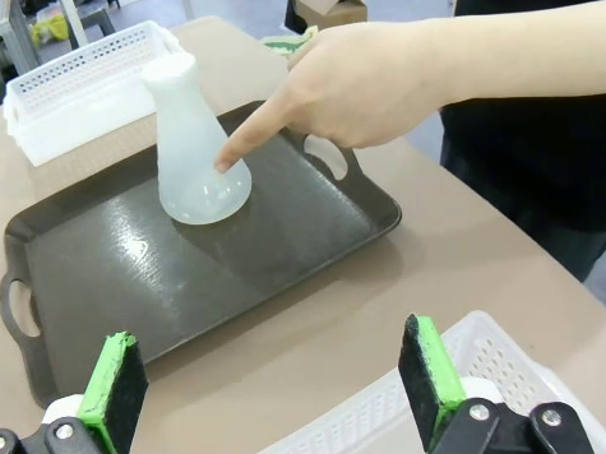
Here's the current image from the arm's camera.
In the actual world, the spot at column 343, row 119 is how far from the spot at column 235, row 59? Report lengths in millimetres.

About 519mm apart.

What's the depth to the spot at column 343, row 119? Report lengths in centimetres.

Roughly 30.3cm.

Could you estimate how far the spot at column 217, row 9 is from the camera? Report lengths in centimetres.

I'd say 332.5cm.

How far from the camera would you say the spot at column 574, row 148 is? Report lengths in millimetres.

The spot at column 574, row 148 sits about 466mm away.

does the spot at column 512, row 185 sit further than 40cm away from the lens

Yes.

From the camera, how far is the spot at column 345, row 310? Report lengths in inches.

I'd estimate 16.1in.

